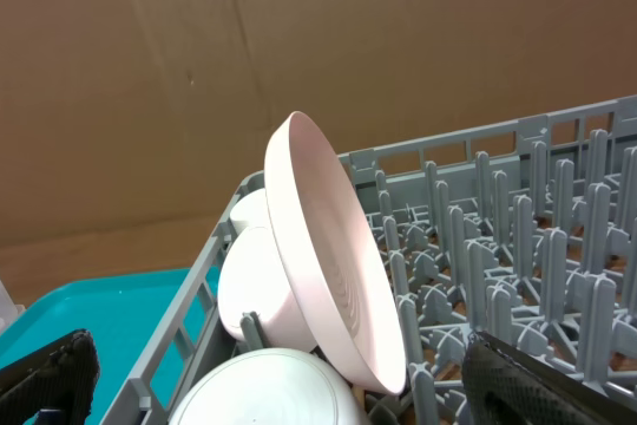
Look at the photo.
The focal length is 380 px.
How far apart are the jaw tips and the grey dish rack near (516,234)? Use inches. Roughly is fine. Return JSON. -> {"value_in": 12}
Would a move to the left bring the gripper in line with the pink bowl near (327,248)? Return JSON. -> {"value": false}
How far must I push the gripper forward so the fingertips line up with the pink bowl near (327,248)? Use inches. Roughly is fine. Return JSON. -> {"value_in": 7}
